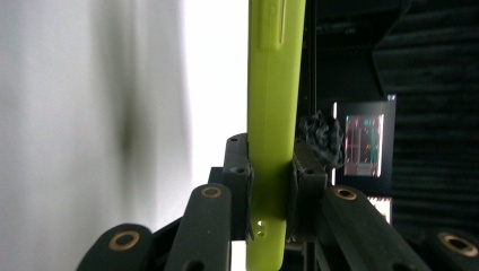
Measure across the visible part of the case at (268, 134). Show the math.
Actual size ≈ 1.5 cm
Endpoints: (247, 134), (294, 135)
Size in the image = √((294 - 247)² + (135 - 134)²) = 47 px
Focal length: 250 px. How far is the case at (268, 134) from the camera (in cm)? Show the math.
Distance = focal length · actual size / size in the image = 250 · 1.5 / 47 = 8.0 cm
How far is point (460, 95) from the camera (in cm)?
162.7
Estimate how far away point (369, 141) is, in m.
1.275
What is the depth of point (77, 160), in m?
0.106
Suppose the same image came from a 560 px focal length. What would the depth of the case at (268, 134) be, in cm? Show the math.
Distance = focal length · actual size / size in the image = 560 · 1.5 / 47 = 17.9 cm
